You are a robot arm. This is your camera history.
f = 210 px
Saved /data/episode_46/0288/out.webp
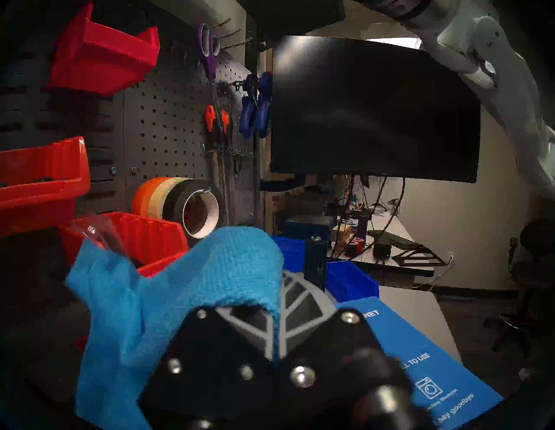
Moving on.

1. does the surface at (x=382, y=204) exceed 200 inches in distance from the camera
No
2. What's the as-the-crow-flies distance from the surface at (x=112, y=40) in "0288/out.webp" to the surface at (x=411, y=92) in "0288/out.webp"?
24.8 inches
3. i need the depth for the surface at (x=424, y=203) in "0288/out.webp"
82.1 inches
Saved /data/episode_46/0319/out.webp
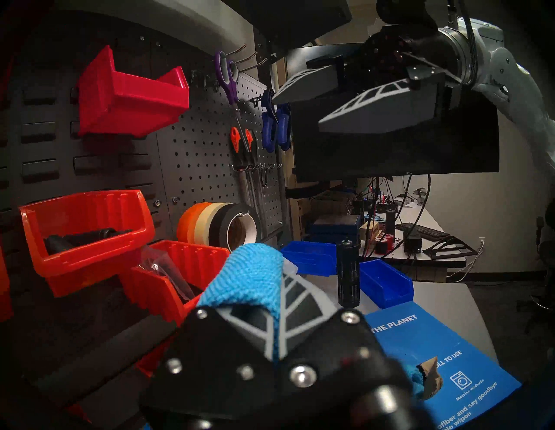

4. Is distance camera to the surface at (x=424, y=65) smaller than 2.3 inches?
No
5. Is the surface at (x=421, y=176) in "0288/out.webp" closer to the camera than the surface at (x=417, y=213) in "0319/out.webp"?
Yes
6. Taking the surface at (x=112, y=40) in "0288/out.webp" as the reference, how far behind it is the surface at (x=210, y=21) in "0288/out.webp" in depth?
16.9 inches
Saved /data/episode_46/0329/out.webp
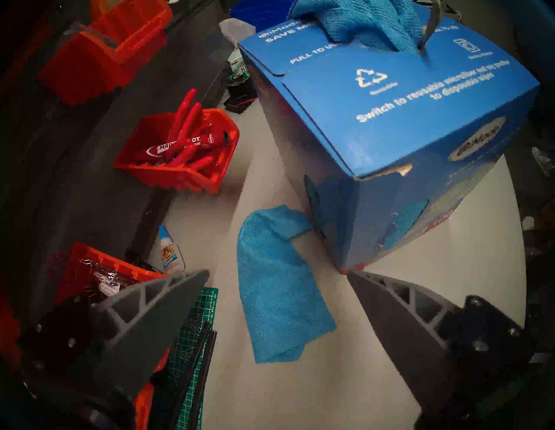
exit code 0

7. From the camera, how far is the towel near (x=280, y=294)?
11.5 inches
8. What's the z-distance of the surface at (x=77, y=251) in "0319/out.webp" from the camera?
5.3 inches
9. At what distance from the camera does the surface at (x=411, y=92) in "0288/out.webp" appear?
19.2 inches
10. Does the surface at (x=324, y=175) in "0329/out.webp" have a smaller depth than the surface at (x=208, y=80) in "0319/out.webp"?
Yes
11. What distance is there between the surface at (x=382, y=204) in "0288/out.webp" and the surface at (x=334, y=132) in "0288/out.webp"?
76.3 inches
